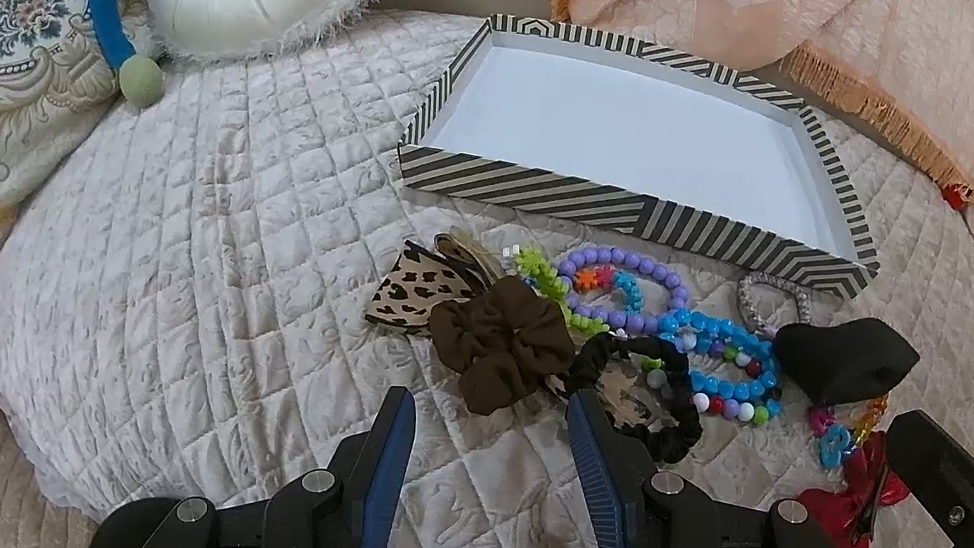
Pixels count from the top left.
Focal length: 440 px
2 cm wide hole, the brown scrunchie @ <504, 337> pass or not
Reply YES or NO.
NO
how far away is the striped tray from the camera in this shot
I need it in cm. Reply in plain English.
Somewhere near 22.1 cm.
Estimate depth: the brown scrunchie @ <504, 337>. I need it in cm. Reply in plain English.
Depth: 17.2 cm.
